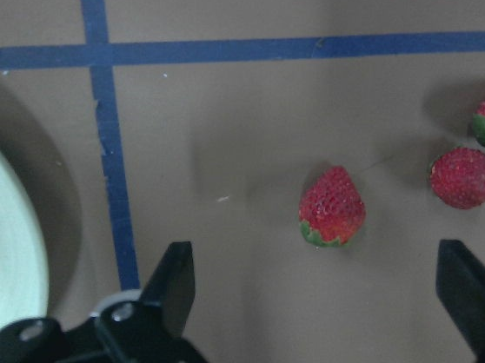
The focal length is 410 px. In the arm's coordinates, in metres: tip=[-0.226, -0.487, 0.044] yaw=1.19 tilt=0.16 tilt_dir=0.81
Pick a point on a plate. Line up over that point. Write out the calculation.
Plate: pixel (23, 267)
Going straight down, the gripper lands at: (299, 214)
Error right in the picture ≈ -0.126 m
Error up in the picture ≈ -0.015 m
Picture right, in the arm's axes = (cos(yaw), sin(yaw)) = (cos(1.19), sin(1.19)) = (0.372, 0.928)
Picture up, in the arm's axes = (-sin(yaw), cos(yaw)) = (-0.928, 0.372)
Move = error right × picture right + error up × picture up = -0.126 × (0.372, 0.928) + (-0.015) × (-0.928, 0.372) = (-0.033, -0.123) m
Target = tip + move = (-0.226, -0.487) + (-0.033, -0.123) = (-0.259, -0.610) m
Distance to move = √((-0.033)² + (-0.123)²) = 0.127 m
Lined up before the move (within 0.02 m)? 0.127 ≥ 0.02, so no
